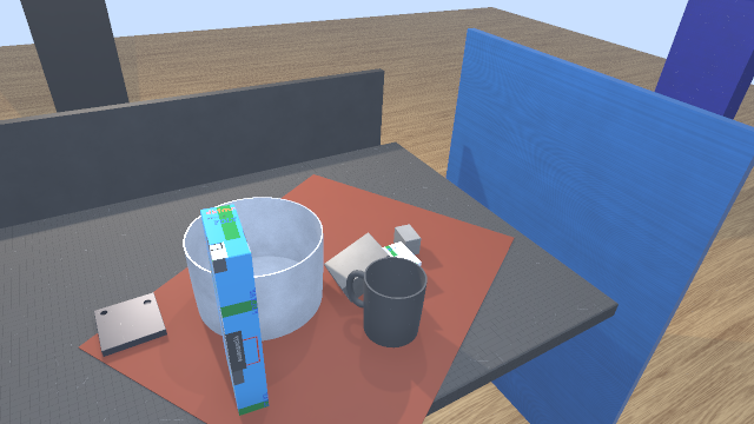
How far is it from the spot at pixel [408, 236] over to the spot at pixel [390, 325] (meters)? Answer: 0.22 m
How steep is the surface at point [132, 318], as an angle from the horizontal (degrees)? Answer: 0 deg
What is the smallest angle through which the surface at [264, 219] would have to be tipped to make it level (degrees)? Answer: 89 deg
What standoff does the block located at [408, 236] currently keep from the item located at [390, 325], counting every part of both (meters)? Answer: 0.12 m
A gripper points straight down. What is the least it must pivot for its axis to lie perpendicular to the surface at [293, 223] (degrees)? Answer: 90 deg
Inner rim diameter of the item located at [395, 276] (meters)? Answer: 0.08 m
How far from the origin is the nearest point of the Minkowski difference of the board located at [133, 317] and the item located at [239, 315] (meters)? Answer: 0.10 m
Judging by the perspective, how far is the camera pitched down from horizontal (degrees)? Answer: 33 deg
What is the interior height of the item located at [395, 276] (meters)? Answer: 0.09 m
